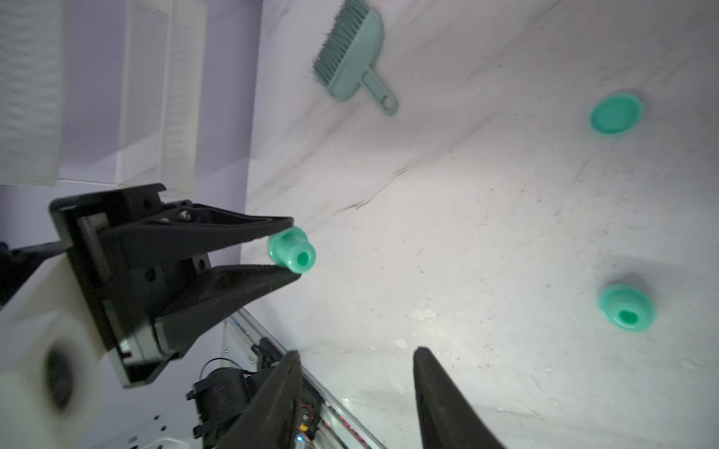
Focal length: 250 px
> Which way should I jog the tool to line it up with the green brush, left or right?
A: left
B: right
A
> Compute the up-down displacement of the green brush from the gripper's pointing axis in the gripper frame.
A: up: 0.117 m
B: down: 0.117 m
A
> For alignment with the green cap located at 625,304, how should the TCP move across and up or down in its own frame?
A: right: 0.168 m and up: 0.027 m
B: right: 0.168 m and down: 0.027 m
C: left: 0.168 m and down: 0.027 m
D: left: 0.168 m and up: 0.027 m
B
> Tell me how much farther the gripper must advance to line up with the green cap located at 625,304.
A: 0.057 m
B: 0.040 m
A
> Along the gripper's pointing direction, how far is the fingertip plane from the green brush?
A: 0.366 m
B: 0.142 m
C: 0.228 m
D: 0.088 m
A
